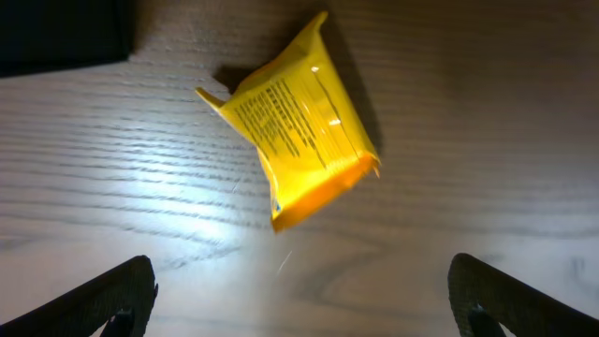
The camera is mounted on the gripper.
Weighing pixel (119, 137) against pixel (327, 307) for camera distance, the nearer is pixel (119, 137).
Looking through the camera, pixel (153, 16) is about 0.125 metres away.
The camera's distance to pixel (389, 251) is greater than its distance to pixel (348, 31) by 0.046 metres.
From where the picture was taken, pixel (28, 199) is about 0.151 metres away.
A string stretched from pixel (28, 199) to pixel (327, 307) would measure 0.175 metres.
